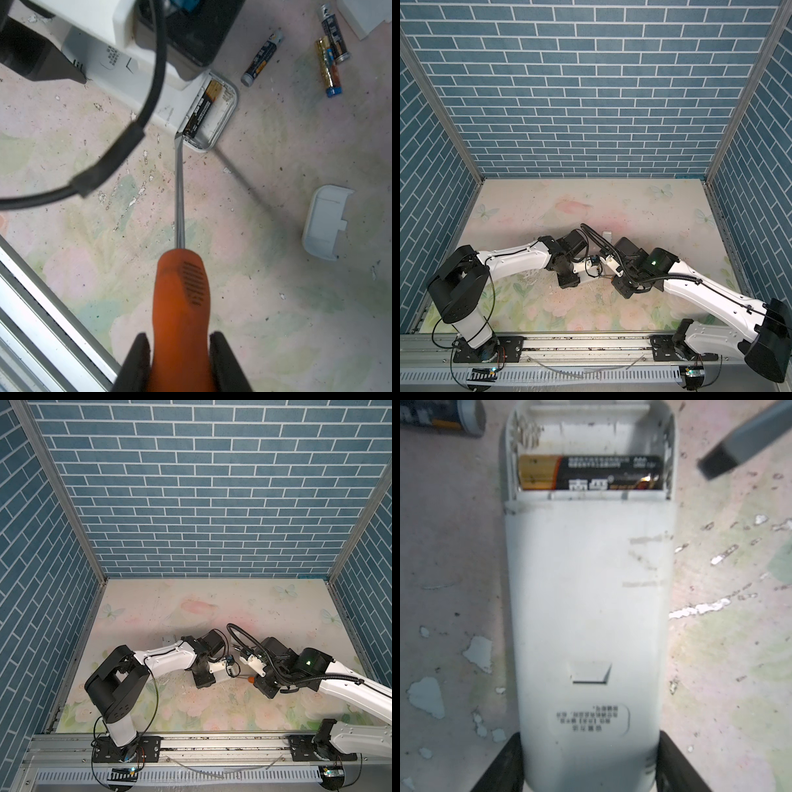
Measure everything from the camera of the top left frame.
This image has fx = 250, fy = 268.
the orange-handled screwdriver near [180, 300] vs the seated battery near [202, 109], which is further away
The seated battery
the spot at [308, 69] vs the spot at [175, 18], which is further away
The spot at [308, 69]
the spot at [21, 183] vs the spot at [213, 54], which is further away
The spot at [21, 183]
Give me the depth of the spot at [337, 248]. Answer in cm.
22.5 centimeters
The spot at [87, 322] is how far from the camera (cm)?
22.0 centimeters
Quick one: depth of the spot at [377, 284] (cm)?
22.9 centimeters
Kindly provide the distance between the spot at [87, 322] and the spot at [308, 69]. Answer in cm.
27.9 centimeters
